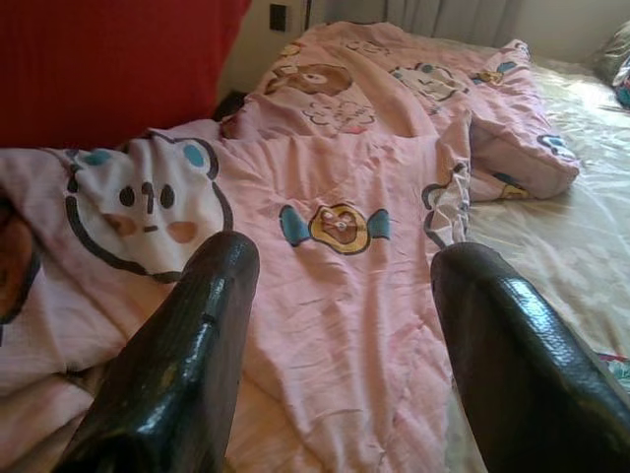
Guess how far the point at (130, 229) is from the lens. I'd estimate 372 mm.
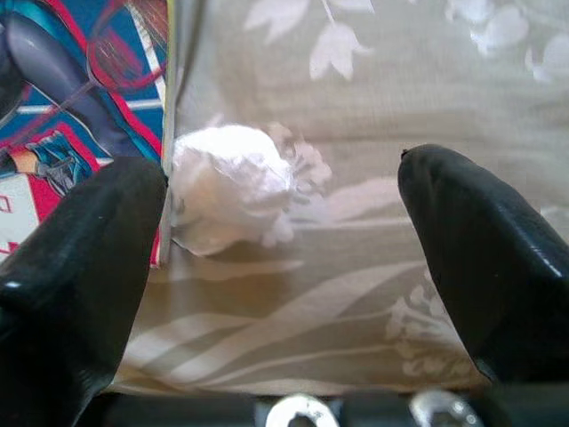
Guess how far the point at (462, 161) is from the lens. I'd estimate 79 mm.
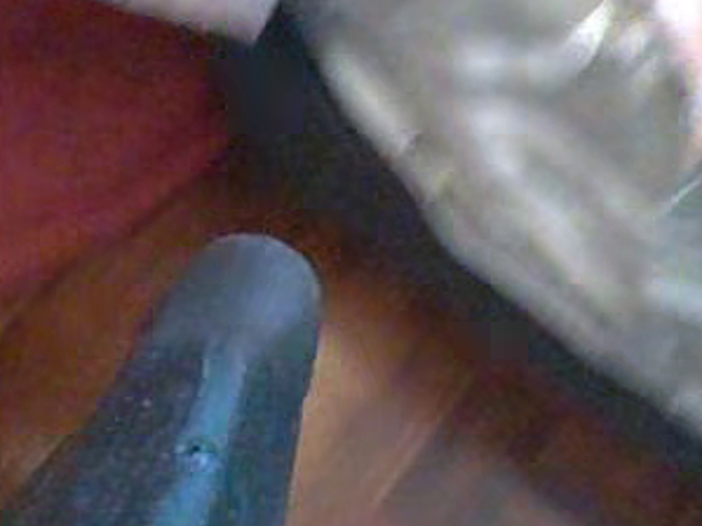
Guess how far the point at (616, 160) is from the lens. I'd estimate 405 mm.
